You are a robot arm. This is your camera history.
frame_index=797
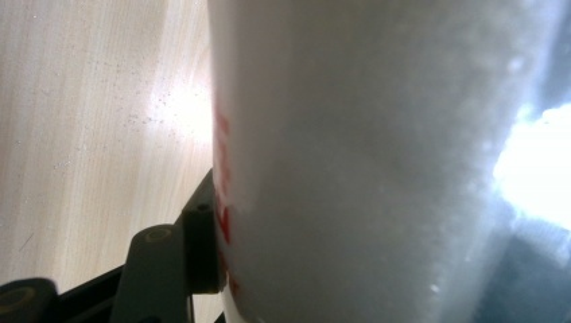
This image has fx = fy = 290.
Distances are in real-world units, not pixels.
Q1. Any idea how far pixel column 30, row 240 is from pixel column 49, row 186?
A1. 2.7 cm

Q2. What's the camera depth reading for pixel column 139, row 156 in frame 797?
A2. 20.9 cm

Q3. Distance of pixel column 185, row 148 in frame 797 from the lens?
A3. 27.1 cm

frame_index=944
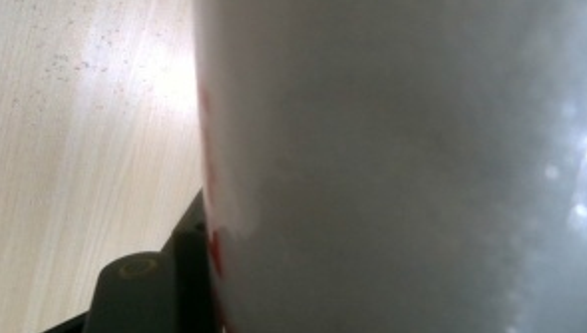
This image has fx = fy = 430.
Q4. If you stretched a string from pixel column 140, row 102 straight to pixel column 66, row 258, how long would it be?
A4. 10.0 cm

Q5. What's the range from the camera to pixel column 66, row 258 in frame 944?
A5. 24.4 cm

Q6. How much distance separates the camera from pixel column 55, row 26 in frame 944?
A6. 19.0 cm

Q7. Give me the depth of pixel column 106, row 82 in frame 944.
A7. 23.7 cm

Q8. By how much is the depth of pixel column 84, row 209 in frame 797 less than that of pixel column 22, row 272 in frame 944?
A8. 4.4 cm

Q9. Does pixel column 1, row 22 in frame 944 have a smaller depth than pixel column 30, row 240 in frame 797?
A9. no

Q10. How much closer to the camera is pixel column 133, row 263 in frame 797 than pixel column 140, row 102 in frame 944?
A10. 21.6 cm

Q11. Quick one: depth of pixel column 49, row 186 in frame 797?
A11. 14.5 cm

